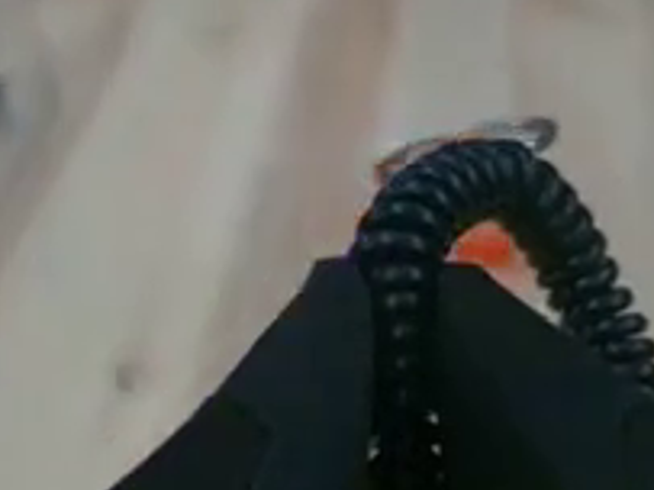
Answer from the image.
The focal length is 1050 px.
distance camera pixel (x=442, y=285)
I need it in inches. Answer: 4.0
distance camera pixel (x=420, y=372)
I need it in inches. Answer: 4.0
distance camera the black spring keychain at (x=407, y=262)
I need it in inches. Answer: 4.2
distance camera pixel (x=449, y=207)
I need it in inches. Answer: 4.6
